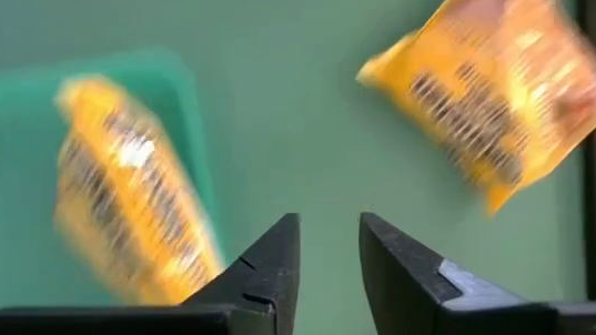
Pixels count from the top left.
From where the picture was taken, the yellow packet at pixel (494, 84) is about twenty-three centimetres away.
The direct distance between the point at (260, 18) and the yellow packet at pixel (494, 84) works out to sixteen centimetres.
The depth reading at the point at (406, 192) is twenty-seven centimetres.
